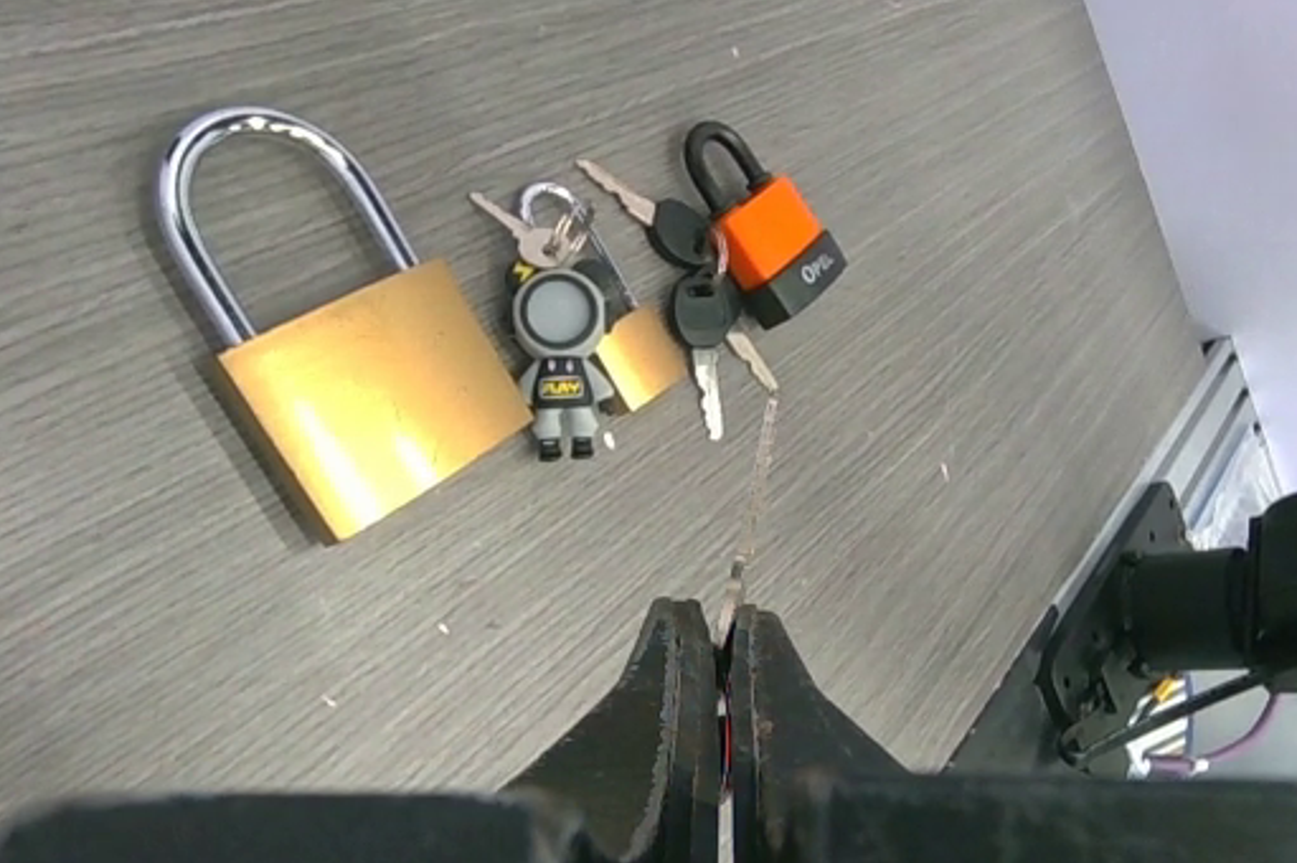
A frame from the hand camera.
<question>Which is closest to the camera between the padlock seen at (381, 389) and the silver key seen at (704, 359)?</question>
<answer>The padlock sits closer.</answer>
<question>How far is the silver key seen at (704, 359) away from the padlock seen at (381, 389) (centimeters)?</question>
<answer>Straight line: 12.5 centimeters.</answer>
